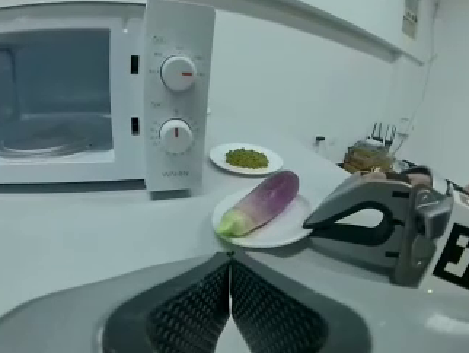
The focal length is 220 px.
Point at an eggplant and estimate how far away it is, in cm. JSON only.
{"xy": [262, 199], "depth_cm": 24.8}
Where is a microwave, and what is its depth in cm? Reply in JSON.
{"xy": [47, 104], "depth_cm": 43.9}
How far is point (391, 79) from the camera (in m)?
2.205
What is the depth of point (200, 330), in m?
0.073
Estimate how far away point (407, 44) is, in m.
1.995
